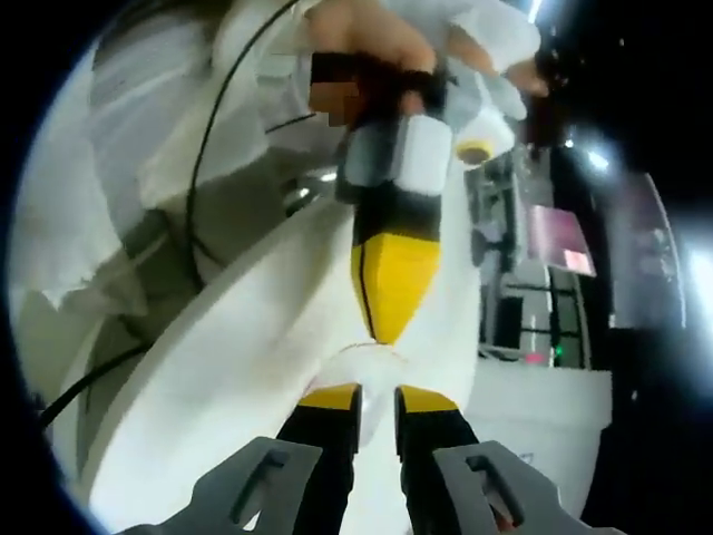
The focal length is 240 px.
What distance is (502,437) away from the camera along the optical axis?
188.5 centimetres

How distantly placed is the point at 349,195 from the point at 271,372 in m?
0.104

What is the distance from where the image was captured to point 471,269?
63.5 cm

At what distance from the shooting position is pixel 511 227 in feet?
1.796

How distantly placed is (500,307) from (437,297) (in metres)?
3.099

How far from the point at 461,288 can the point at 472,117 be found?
44.8 cm

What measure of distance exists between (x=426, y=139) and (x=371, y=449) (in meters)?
0.295

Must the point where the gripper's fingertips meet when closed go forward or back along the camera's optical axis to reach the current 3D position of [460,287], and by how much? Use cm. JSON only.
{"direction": "forward", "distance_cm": 37.2}

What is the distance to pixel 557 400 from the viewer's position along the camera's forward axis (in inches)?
71.65

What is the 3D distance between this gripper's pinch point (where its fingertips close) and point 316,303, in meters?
0.061

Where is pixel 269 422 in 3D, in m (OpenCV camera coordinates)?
(-0.060, 0.086, 0.110)

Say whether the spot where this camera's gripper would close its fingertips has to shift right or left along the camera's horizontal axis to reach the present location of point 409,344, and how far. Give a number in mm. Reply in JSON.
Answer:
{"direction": "right", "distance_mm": 34}

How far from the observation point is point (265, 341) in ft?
0.365

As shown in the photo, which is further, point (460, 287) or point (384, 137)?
point (460, 287)

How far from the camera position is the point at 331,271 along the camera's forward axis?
0.494 ft

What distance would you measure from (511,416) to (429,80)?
297.0cm

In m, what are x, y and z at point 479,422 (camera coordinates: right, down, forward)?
(1.230, 1.653, 2.112)

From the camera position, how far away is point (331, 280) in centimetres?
15.1

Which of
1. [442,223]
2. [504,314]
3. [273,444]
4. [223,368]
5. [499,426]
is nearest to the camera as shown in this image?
[273,444]

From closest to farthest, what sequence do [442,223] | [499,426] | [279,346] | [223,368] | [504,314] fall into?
[223,368], [279,346], [442,223], [499,426], [504,314]

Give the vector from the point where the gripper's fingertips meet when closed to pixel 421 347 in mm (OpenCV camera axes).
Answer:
(58, 41, 184)

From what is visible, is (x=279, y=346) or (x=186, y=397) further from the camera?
(x=279, y=346)

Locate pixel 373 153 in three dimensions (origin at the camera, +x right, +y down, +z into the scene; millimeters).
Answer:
(1, -59, 102)

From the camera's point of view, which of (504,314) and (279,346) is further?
(504,314)

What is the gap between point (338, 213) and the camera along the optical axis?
15.0 centimetres

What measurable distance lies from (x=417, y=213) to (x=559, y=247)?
0.668 metres

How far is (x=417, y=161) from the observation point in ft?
0.293
